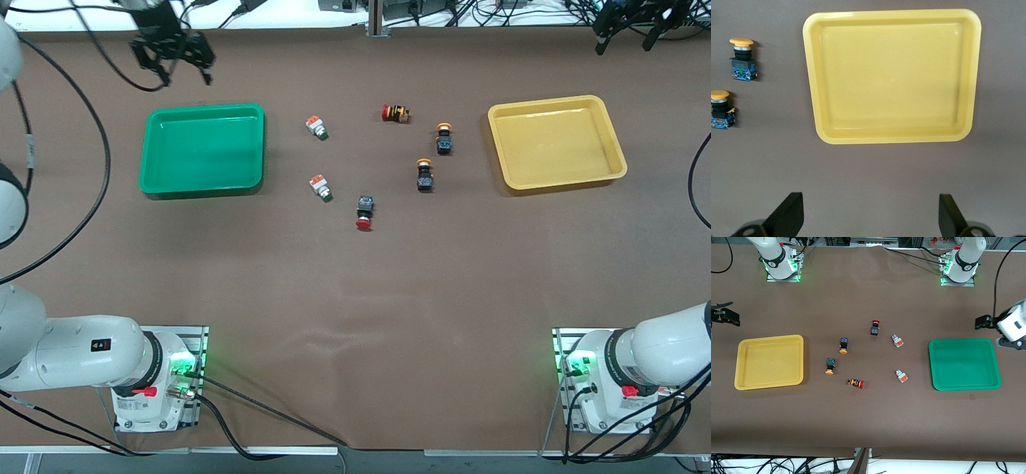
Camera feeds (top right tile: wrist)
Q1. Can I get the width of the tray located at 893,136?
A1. 13.2 inches.

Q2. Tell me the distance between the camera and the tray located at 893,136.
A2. 19.9 inches.

